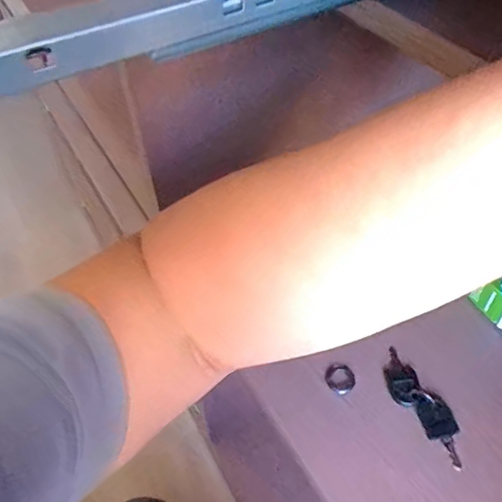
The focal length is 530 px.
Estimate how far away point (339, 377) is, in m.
0.42
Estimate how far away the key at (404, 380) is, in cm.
42.1
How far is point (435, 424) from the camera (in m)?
0.39
